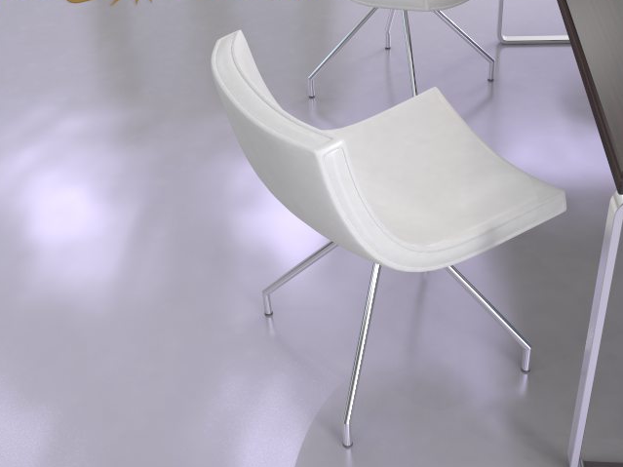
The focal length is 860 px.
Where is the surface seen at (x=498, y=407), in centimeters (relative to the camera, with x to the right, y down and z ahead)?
(43, 39, 199)

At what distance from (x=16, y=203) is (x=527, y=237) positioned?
1.58 meters

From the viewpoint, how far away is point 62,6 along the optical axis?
3.97m

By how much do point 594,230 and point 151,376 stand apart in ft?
4.22

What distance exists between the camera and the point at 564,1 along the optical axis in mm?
1845

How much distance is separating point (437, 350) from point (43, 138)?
1.67 metres

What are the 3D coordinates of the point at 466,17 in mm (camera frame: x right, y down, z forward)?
(651, -909, 3594)

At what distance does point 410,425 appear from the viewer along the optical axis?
1.97 m

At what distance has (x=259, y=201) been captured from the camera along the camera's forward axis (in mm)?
2669

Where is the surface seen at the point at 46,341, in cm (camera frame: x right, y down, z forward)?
(-69, 28, 225)

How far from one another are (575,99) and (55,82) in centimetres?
198

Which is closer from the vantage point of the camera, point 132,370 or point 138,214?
point 132,370

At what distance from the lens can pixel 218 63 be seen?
1.69 metres

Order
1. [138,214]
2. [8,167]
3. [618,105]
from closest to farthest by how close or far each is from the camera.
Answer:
1. [618,105]
2. [138,214]
3. [8,167]

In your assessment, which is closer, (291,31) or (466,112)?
(466,112)

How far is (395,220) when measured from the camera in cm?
179

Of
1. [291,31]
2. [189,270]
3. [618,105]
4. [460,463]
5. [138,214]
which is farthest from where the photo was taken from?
[291,31]

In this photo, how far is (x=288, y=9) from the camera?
377cm

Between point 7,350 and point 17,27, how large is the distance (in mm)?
2064

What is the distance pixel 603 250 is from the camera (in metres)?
1.48

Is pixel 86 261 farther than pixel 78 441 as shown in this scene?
Yes

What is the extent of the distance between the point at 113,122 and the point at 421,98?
142 cm

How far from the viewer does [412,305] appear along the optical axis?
89.2 inches
